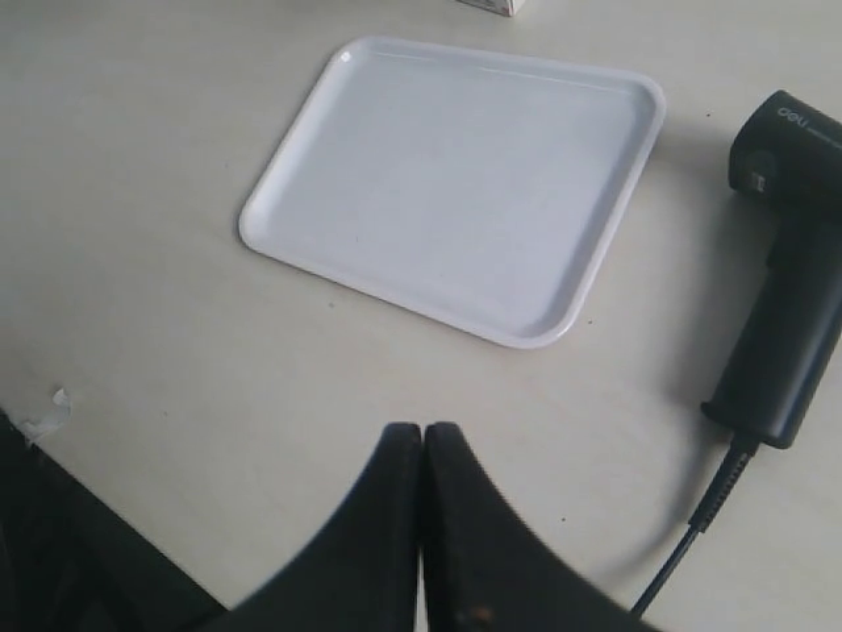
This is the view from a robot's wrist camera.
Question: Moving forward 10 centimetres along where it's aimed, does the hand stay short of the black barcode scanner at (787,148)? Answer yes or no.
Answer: yes

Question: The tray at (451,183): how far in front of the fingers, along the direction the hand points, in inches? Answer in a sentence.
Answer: The approach depth from the fingertips to the tray at (451,183) is about 13.2 inches.

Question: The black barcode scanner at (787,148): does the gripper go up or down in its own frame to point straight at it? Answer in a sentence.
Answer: For pointing at the black barcode scanner at (787,148), the required vertical shift in the end effector's frame is up.

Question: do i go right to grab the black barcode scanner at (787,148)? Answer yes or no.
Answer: yes

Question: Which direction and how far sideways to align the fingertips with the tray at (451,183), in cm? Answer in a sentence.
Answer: The lateral shift required before the jaws line up with the tray at (451,183) is 2.4 centimetres to the right.

